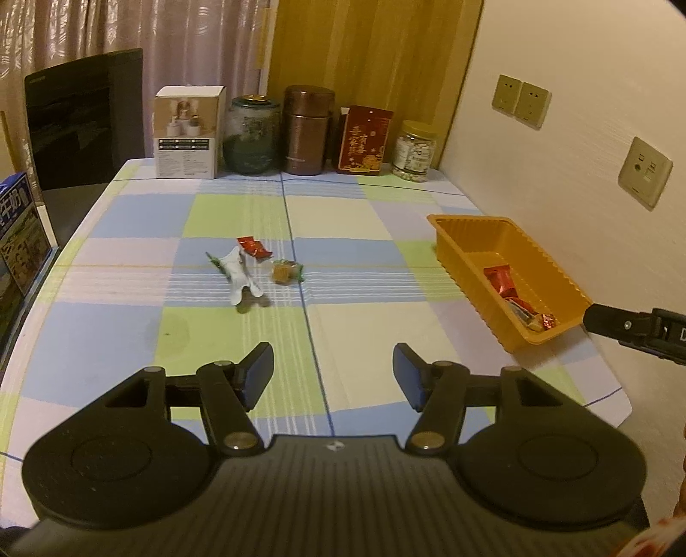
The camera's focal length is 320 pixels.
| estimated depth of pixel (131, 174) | 59.9 cm |
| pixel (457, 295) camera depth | 46.0 cm |
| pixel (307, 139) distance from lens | 65.1 cm |
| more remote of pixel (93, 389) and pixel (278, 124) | Pixel (278, 124) |
